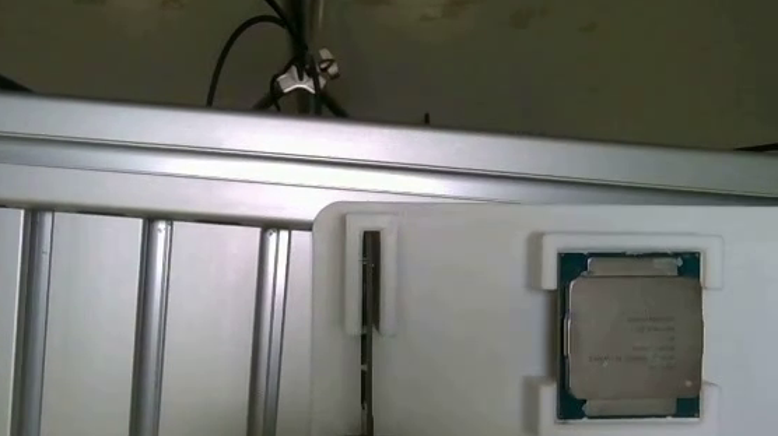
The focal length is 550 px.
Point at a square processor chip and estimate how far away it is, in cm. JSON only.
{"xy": [630, 361], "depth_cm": 16.7}
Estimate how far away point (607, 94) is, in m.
1.052
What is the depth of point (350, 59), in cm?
103.7
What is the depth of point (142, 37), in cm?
102.7
